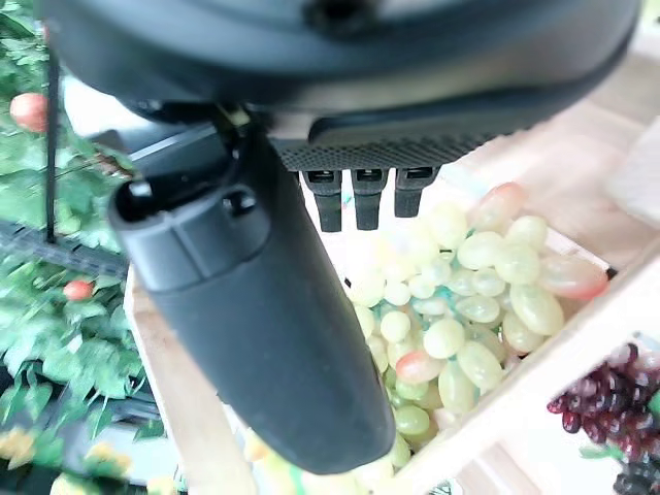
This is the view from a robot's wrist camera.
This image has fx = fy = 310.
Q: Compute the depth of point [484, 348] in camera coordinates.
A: 6.8 inches.
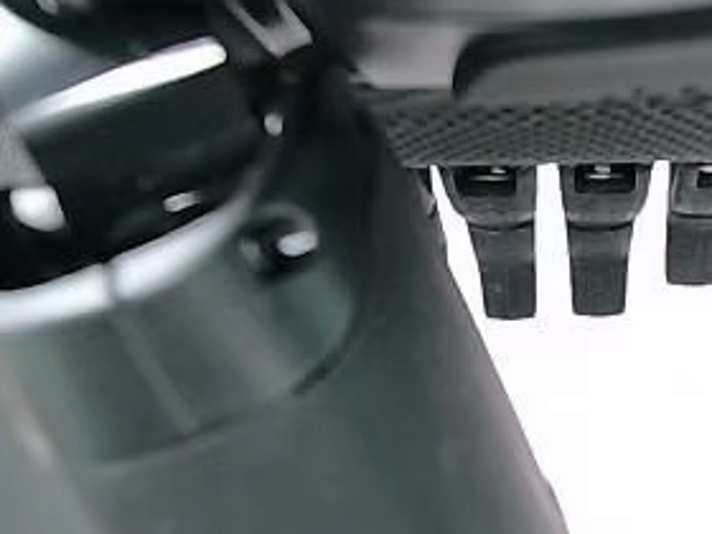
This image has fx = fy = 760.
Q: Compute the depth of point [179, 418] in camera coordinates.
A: 2.2 inches.
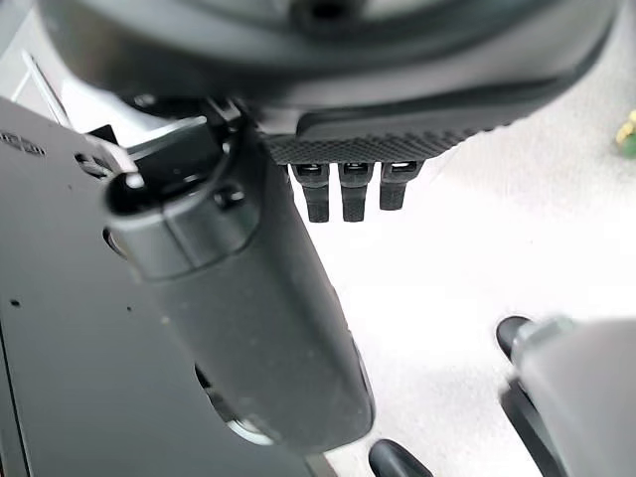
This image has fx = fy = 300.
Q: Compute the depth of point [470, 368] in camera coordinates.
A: 18.5 inches.
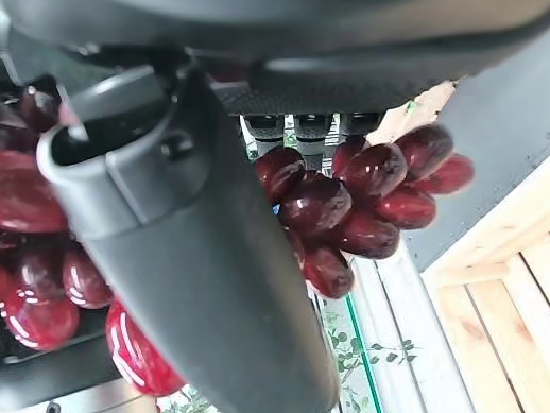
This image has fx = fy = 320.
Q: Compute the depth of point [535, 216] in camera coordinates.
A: 15.2 inches.
